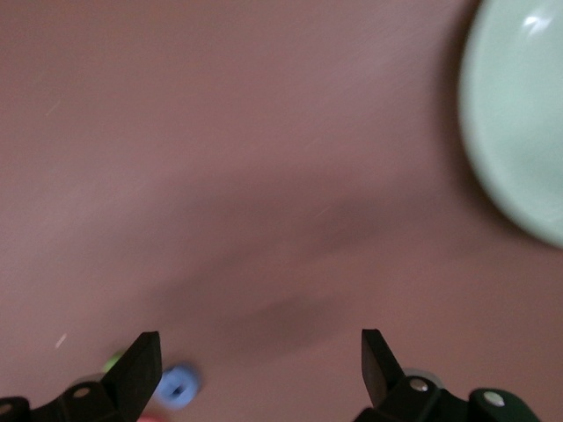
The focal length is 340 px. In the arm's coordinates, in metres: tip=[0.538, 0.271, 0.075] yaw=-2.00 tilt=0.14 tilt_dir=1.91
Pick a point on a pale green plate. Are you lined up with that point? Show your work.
Pale green plate: pixel (511, 88)
Spot straight below the gripper: (278, 273)
Gap right in the image ≈ 0.140 m
Gap up in the image ≈ 0.120 m
Image right, in the arm's axes = (cos(yaw), sin(yaw)) = (cos(-2.00), sin(-2.00)) = (-0.416, -0.909)
Image up, in the arm's axes = (-sin(yaw), cos(yaw)) = (0.909, -0.416)
Move = gap right · image right + gap up · image up = 0.140 · (-0.416, -0.909) + 0.120 · (0.909, -0.416) = (0.051, -0.177) m
Goal = tip + move = (0.538, 0.271) + (0.051, -0.177) = (0.589, 0.094) m
Length of the move = √(0.051² + (-0.177)²) = 0.184 m
Lined up (within 0.02 m)? 0.184 ≥ 0.02, so no
